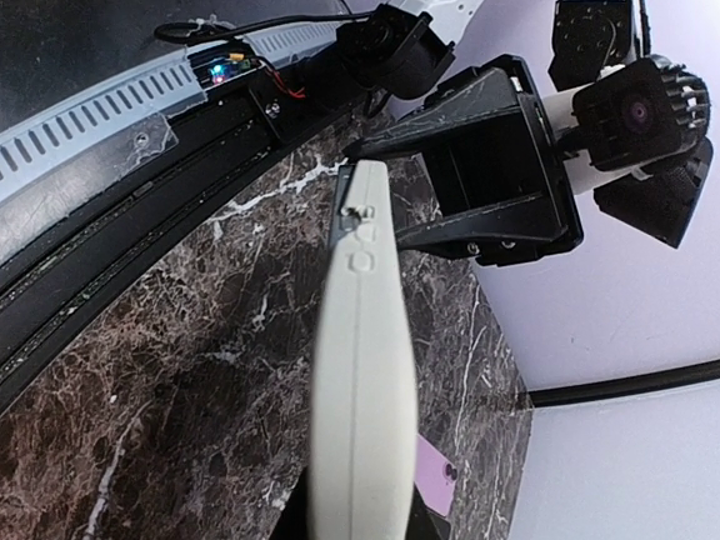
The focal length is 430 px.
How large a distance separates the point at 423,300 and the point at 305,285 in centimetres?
20.6

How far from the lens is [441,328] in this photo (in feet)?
1.834

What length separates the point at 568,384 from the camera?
83.5 cm

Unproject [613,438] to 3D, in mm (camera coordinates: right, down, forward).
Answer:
(499, 331, 700)

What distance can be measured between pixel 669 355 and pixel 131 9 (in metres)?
0.988

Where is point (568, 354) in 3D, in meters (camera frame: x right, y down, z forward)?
(0.421, 0.171, 0.787)

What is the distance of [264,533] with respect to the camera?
2.53 inches

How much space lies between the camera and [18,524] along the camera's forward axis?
0.148 meters

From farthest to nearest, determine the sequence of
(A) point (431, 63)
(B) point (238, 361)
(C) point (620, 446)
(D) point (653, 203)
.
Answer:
(C) point (620, 446) → (A) point (431, 63) → (B) point (238, 361) → (D) point (653, 203)

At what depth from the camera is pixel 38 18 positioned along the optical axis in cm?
20.2

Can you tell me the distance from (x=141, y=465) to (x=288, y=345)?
153 mm

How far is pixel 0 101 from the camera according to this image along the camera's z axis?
18.2 centimetres

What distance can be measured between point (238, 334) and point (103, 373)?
0.108 metres

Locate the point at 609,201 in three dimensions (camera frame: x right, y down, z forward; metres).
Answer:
(0.148, -0.040, 0.223)

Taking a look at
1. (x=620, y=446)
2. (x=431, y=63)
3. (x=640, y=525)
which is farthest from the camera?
(x=620, y=446)

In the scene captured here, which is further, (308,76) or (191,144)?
(308,76)

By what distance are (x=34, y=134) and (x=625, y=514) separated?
0.906 m

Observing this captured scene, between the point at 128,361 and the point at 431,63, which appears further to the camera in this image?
the point at 431,63

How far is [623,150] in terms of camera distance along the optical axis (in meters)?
0.138

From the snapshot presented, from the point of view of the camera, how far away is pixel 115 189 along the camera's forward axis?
0.802 feet

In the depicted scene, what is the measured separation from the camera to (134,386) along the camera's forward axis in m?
0.230

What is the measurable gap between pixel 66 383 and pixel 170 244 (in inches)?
4.62

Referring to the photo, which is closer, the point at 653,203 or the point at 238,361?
the point at 653,203
